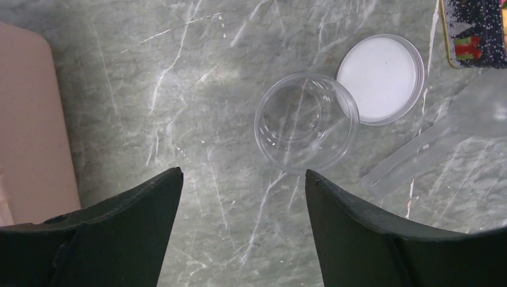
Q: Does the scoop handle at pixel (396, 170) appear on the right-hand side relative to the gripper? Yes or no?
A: Yes
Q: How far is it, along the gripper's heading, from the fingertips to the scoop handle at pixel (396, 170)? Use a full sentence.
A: The forward offset of the scoop handle at pixel (396, 170) from the gripper's fingertips along the tool axis is 3.1 inches.
